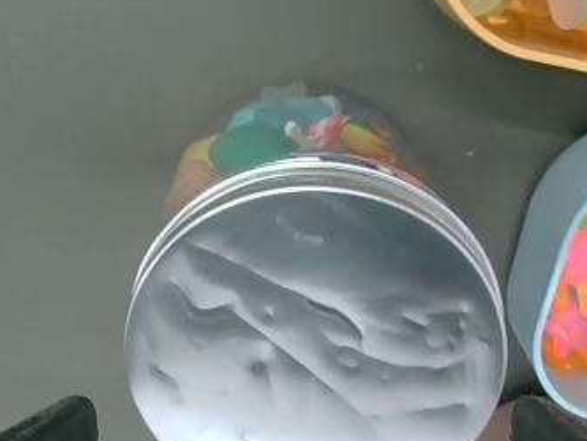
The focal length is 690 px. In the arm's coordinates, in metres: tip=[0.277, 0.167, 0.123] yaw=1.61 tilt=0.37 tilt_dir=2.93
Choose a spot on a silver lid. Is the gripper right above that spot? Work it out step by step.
Silver lid: at (314, 328)
Spot straight below the gripper: (301, 398)
Offset right in the image ~ 0.003 m
Offset up in the image ~ 0.018 m
Image right, in the arm's axes = (cos(yaw), sin(yaw)) = (cos(1.61), sin(1.61)) = (-0.039, 0.999)
Image up, in the arm's axes = (-sin(yaw), cos(yaw)) = (-0.999, -0.039)
Move = offset right * image right + offset up * image up = 0.003 * (-0.039, 0.999) + 0.018 * (-0.999, -0.039) = (-0.018, 0.002) m
Goal = tip + move = (0.277, 0.167) + (-0.018, 0.002) = (0.259, 0.169) m
Length of the move = sqrt((-0.018)**2 + 0.002**2) = 0.018 m
Lined up (within 0.02 m)? 0.018 < 0.02, so yes
